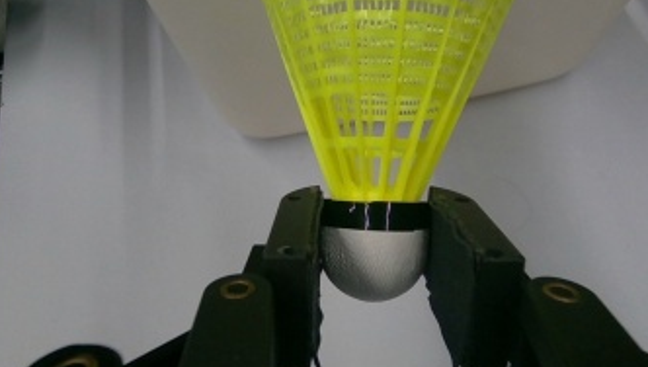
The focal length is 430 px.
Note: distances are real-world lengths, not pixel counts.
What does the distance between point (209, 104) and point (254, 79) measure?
9.5 cm

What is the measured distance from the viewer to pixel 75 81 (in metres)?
0.314

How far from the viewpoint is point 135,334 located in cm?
23.8

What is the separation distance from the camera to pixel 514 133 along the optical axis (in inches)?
10.63

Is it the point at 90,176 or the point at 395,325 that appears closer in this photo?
the point at 395,325

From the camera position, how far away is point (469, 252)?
0.233 feet

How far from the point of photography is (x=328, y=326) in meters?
0.231

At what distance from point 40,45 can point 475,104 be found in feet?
1.075

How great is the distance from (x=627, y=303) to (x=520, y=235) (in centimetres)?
6.4

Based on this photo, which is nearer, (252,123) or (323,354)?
(323,354)

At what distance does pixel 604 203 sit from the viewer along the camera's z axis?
247 mm

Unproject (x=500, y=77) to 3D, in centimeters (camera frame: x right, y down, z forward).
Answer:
(10.8, -6.5, 25.7)

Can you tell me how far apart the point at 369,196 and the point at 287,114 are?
0.174 metres

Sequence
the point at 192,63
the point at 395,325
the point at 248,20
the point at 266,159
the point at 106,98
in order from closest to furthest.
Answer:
1. the point at 248,20
2. the point at 192,63
3. the point at 395,325
4. the point at 266,159
5. the point at 106,98

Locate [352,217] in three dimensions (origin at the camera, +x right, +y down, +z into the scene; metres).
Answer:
(0.005, 0.007, 0.081)

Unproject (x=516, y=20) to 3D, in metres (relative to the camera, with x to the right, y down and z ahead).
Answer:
(0.095, -0.080, 0.208)

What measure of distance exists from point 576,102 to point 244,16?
0.224 meters

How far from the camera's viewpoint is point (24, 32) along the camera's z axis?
33.6cm

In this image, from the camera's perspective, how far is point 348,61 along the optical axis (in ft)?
0.245

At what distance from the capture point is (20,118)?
0.305 metres

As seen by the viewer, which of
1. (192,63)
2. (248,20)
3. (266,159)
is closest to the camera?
(248,20)

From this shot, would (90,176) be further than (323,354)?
Yes

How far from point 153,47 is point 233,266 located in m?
0.183
